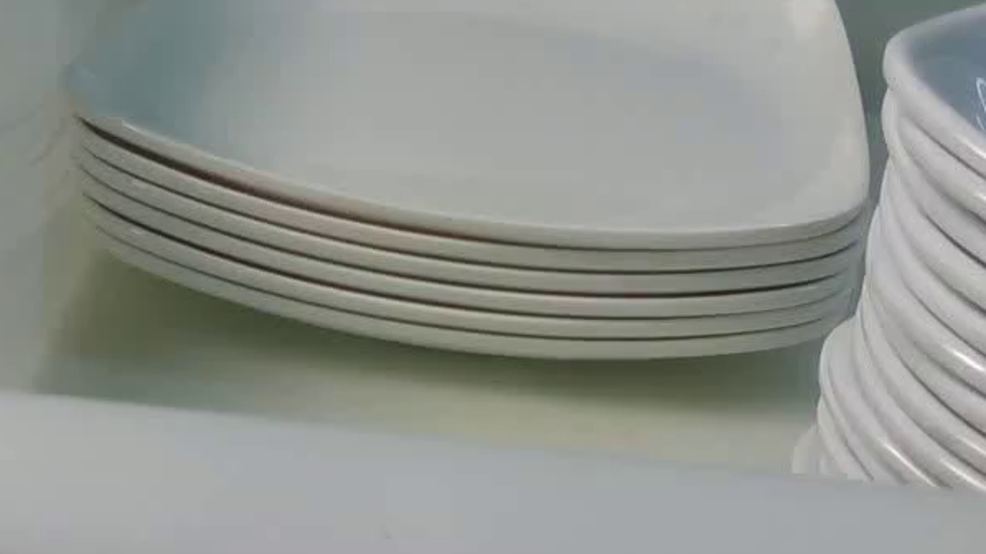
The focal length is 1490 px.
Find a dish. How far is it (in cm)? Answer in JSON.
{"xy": [419, 79], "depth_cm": 51.4}
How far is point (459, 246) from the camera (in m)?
0.389
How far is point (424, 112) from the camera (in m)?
0.497
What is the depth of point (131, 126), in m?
0.399
